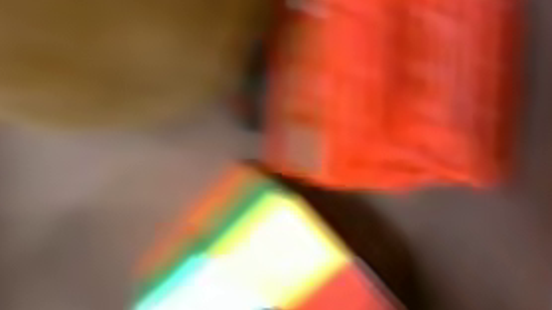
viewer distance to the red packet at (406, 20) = 0.147m
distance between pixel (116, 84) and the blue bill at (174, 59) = not in this picture
